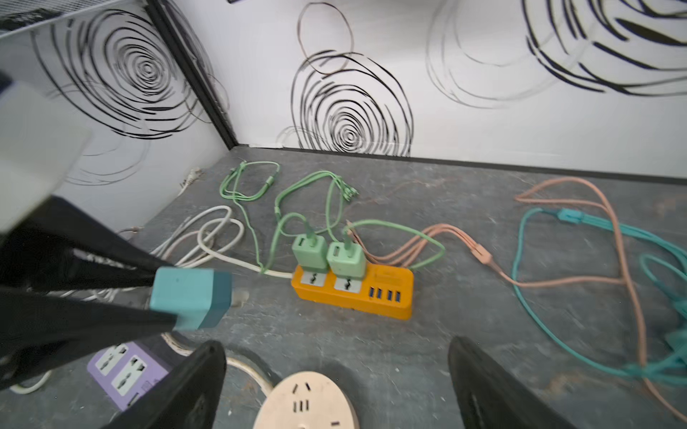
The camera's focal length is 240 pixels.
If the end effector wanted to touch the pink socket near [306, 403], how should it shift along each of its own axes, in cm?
left: 2.6cm, down: 17.4cm, forward: 7.0cm
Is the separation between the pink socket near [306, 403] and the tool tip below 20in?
yes
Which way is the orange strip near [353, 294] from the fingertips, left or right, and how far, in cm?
right: 2.4cm
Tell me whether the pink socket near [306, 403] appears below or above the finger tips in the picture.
below
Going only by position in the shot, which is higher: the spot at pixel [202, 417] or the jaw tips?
the jaw tips
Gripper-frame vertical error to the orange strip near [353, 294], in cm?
down: 13.0cm
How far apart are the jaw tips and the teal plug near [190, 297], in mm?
102mm
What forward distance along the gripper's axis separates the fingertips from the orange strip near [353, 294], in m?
0.161m
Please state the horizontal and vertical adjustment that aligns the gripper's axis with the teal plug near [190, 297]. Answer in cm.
left: 8.7cm, down: 2.2cm
